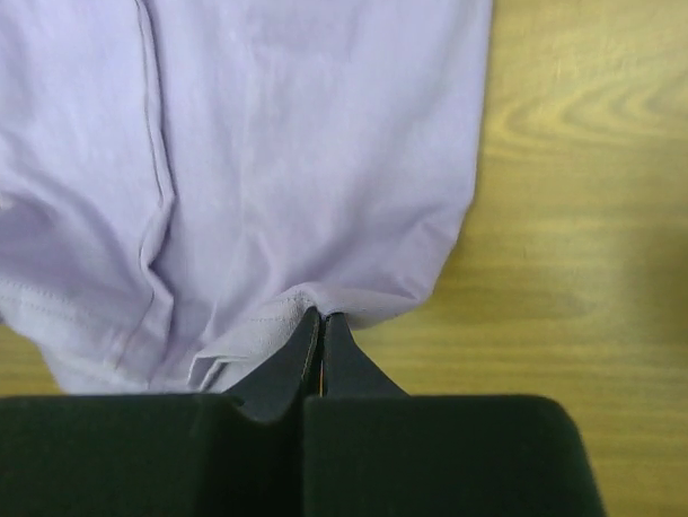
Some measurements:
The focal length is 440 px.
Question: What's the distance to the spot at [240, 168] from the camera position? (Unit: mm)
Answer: 207

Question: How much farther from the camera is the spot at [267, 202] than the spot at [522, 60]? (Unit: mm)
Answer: 39

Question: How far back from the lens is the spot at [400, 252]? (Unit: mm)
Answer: 188

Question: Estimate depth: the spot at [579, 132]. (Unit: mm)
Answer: 164

